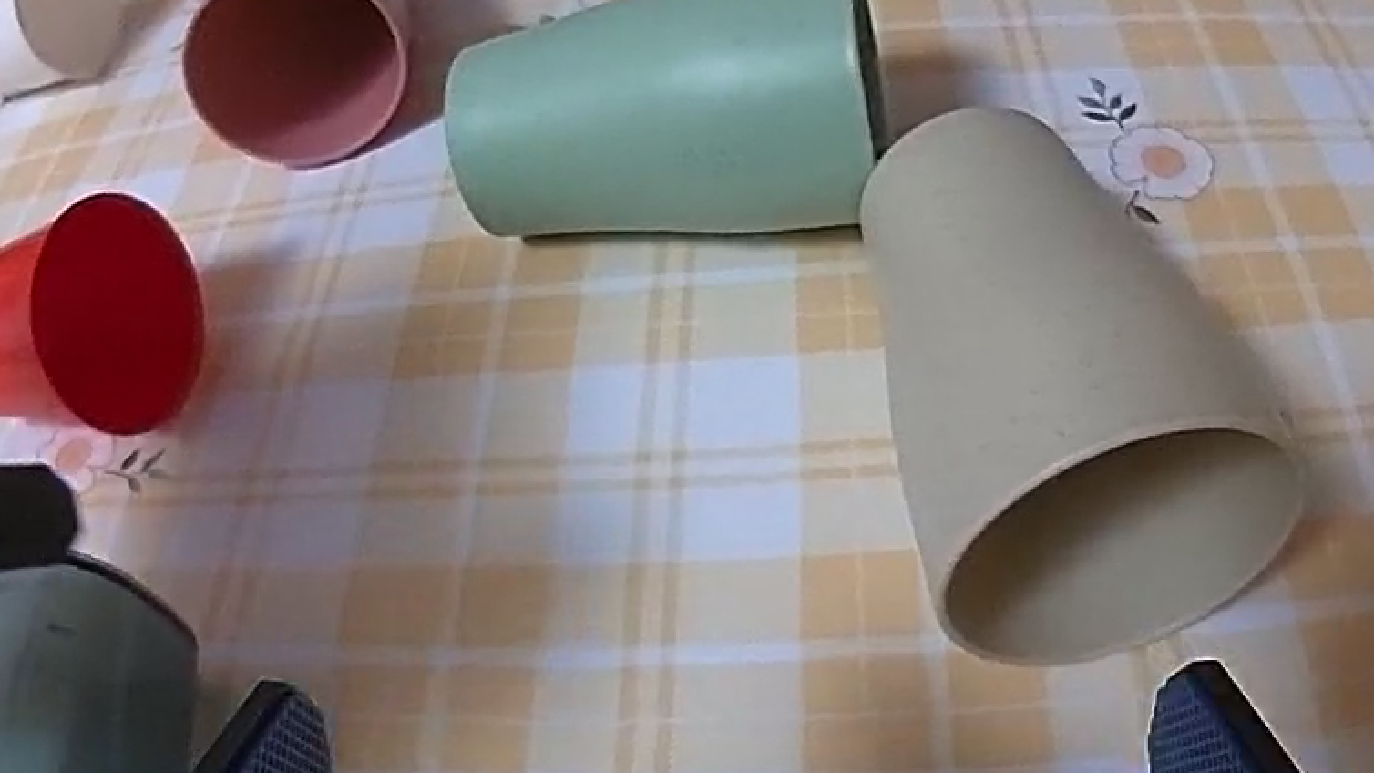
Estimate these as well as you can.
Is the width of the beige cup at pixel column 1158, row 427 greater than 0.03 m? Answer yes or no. Yes.
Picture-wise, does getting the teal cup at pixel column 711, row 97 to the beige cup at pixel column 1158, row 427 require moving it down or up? down
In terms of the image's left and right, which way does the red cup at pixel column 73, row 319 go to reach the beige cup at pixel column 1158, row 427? right
